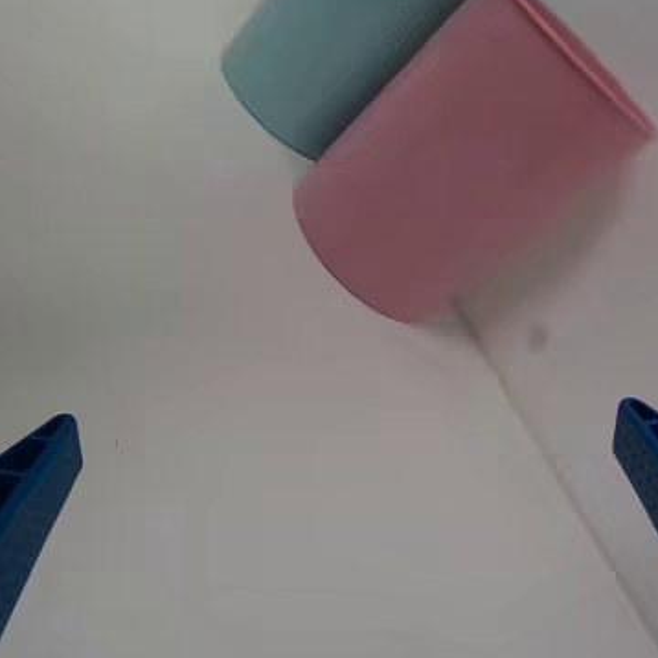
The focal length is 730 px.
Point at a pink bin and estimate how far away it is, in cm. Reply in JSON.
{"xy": [493, 131], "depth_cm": 45.6}
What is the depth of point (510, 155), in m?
0.459
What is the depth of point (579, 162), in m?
0.460
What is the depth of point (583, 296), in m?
0.567
